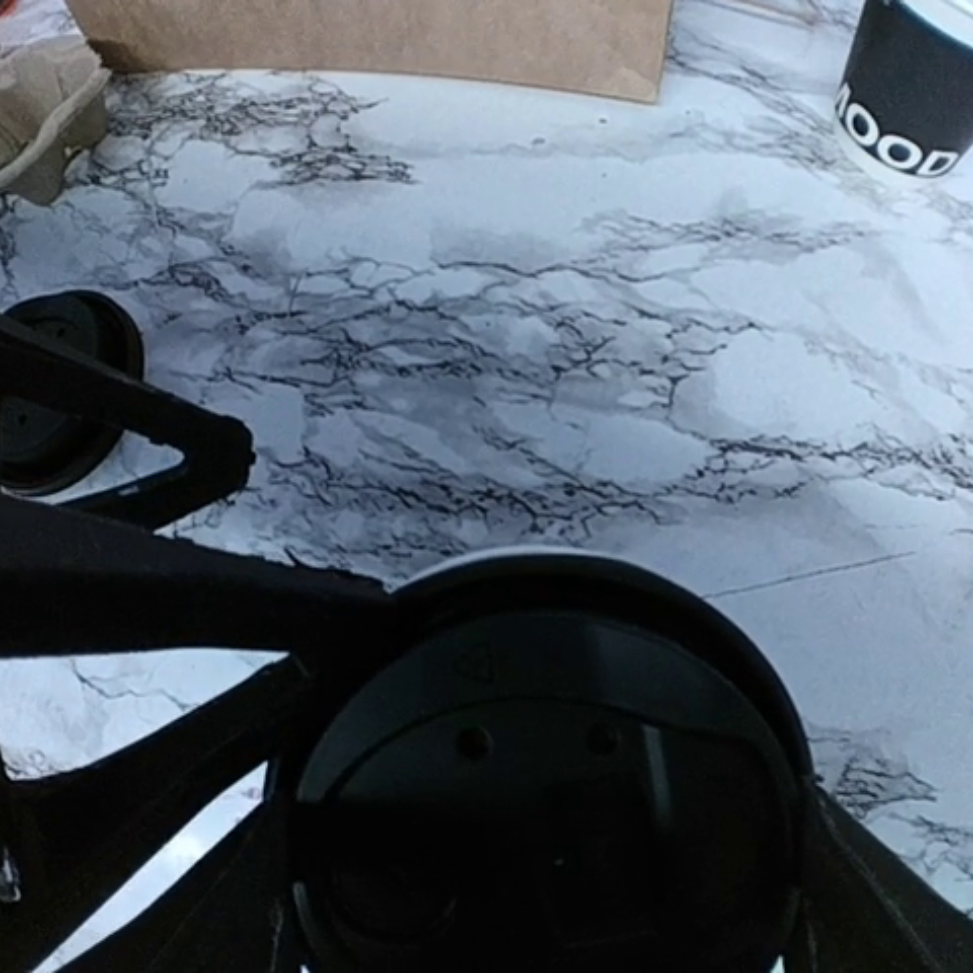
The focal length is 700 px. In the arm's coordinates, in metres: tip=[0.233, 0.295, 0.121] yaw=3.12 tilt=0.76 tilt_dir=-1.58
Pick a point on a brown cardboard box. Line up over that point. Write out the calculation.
Brown cardboard box: pixel (576, 45)
Where the gripper would land: (542, 834)
Error right in the image ≈ 0.019 m
Error up in the image ≈ 0.281 m
Image right, in the arm's axes = (cos(yaw), sin(yaw)) = (cos(3.12), sin(3.12)) = (-1.000, 0.022)
Image up, in the arm's axes = (-sin(yaw), cos(yaw)) = (-0.022, -1.000)
Move = error right * image right + error up * image up = 0.019 * (-1.000, 0.022) + 0.281 * (-0.022, -1.000) = (-0.025, -0.281) m
New position = tip + move = (0.233, 0.295) + (-0.025, -0.281) = (0.208, 0.014) m
Distance to move = sqrt((-0.025)^2 + (-0.281)^2) = 0.282 m
Lined up before the move (within 0.02 m)? 0.282 >= 0.02, so no
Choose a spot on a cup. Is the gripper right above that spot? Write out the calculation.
Cup: pixel (937, 69)
Where the gripper would land: (542, 834)
Error right in the image ≈ 0.153 m
Error up in the image ≈ 0.228 m
Image right, in the arm's axes = (cos(yaw), sin(yaw)) = (cos(3.12), sin(3.12)) = (-1.000, 0.022)
Image up, in the arm's axes = (-sin(yaw), cos(yaw)) = (-0.022, -1.000)
Move = error right * image right + error up * image up = 0.153 * (-1.000, 0.022) + 0.228 * (-0.022, -1.000) = (-0.158, -0.225) m
New position = tip + move = (0.233, 0.295) + (-0.158, -0.225) = (0.075, 0.070) m
Distance to move = sqrt((-0.158)^2 + (-0.225)^2) = 0.275 m
Lined up (within 0.02 m)? 0.275 >= 0.02, so no
